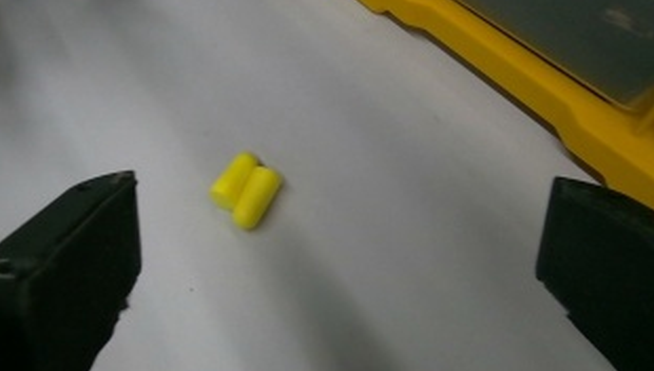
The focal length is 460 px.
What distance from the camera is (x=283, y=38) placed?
239 mm

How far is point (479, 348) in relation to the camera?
0.518 feet

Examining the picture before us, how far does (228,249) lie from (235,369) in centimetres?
4.4

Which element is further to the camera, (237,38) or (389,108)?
(237,38)

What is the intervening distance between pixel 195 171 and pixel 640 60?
170 millimetres

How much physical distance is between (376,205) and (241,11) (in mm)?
143

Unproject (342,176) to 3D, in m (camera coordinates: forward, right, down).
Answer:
(0.194, 0.006, -0.004)

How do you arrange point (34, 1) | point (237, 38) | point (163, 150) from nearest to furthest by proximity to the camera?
point (163, 150) < point (237, 38) < point (34, 1)

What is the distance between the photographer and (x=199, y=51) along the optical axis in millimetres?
238

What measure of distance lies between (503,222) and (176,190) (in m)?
0.133

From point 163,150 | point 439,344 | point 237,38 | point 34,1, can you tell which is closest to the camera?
point 439,344

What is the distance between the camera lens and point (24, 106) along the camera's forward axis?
0.742 feet

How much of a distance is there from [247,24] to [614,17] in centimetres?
17.0

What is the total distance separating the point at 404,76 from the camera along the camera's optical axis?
220 millimetres

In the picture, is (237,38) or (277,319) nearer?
(277,319)

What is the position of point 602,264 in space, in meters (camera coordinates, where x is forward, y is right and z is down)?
(0.082, 0.046, 0.013)

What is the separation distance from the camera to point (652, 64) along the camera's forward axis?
15.2 centimetres

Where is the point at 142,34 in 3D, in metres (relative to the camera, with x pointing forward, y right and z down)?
(0.248, -0.105, -0.086)

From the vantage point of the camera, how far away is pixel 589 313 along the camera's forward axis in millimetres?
85

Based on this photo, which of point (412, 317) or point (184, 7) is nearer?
point (412, 317)

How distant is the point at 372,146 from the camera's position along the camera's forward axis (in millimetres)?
201

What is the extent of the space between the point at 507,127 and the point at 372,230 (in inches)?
3.00

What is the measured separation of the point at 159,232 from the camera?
0.185m
